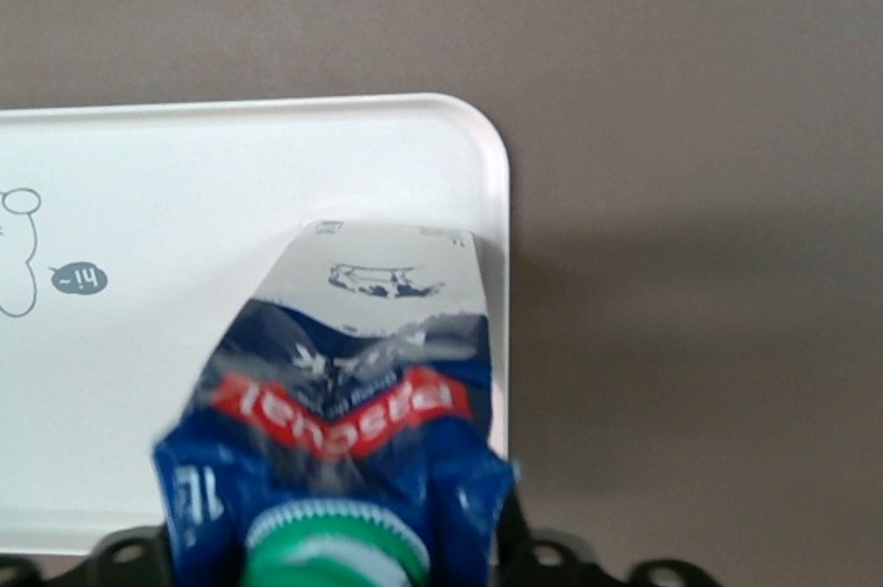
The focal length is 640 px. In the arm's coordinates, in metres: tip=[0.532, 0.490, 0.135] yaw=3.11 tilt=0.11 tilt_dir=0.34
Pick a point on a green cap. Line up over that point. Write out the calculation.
Green cap: at (326, 574)
Where the gripper would land: (409, 344)
Error right in the image ≈ 0.006 m (as if seen from straight overhead; perspective puts the point's pixel left of the landing spot)
Error up in the image ≈ 0.024 m (as if seen from straight overhead; perspective puts the point's pixel below the landing spot)
Image right, in the arm's axes = (cos(yaw), sin(yaw)) = (cos(3.11), sin(3.11)) = (-1.000, 0.032)
Image up, in the arm's axes = (-sin(yaw), cos(yaw)) = (-0.032, -1.000)
Move = error right × image right + error up × image up = 0.006 × (-1.000, 0.032) + 0.024 × (-0.032, -1.000) = (-0.007, -0.024) m
New position = tip + move = (0.532, 0.490) + (-0.007, -0.024) = (0.525, 0.466) m
Length of the move = √((-0.007)² + (-0.024)²) = 0.025 m
Lined up before the move (within 0.02 m)? 0.025 ≥ 0.02, so no
